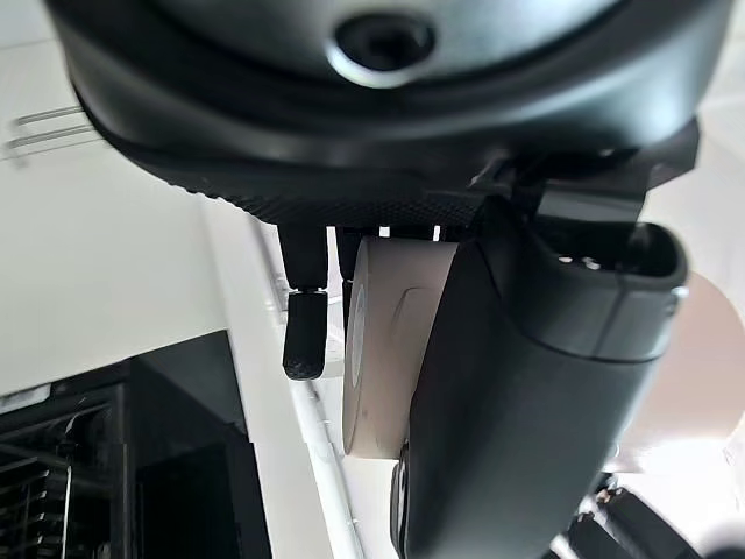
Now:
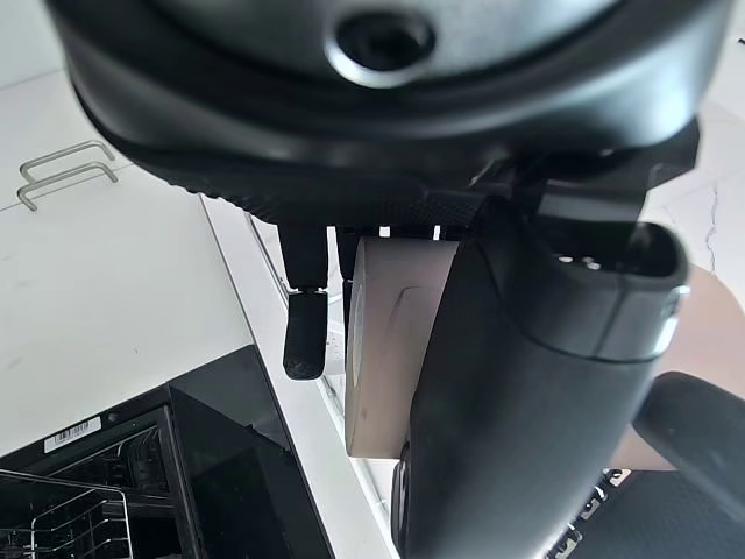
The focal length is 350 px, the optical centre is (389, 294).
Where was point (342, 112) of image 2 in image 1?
on the gripper
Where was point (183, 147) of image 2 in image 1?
on the gripper
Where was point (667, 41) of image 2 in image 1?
on the gripper
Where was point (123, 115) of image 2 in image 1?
on the gripper
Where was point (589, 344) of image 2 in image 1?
on the gripper
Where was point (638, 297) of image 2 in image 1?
on the gripper
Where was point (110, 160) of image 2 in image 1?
hidden
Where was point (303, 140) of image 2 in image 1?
on the gripper
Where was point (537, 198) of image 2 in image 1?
on the gripper
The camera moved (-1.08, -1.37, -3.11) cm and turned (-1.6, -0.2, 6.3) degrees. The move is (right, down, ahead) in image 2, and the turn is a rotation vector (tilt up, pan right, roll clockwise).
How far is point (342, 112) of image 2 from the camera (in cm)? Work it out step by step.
In image 1: it moves with the camera, so can't triangulate
Depth by eye: about 4.9 cm
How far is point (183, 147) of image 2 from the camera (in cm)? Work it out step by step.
In image 1: it moves with the camera, so can't triangulate
Depth by eye: about 5.6 cm
